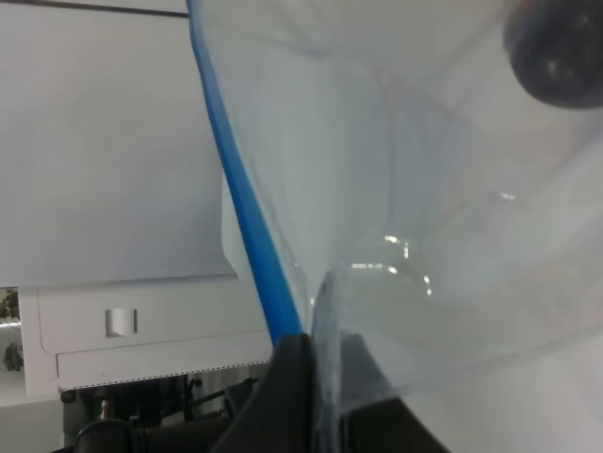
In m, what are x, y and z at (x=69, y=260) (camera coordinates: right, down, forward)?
(-0.357, 0.046, 0.888)

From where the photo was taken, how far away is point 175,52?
2.466ft

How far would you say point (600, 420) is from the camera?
93 mm

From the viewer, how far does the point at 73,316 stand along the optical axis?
1484 millimetres

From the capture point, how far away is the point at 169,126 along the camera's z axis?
80.7 centimetres

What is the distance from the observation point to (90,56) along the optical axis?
2.364ft

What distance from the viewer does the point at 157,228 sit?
35.62 inches

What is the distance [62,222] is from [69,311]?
71.2 cm

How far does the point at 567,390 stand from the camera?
0.103 m

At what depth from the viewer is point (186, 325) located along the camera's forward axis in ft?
5.155

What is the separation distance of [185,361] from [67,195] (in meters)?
0.874

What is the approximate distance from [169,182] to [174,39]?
0.700 ft

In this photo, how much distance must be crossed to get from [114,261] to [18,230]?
0.502 feet

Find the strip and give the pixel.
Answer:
[239, 207]

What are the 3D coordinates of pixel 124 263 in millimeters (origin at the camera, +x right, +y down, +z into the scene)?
(-285, 55, 930)

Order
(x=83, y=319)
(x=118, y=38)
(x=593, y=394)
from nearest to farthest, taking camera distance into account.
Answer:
(x=593, y=394), (x=118, y=38), (x=83, y=319)

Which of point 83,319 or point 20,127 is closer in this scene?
point 20,127

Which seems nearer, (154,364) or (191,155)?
(191,155)
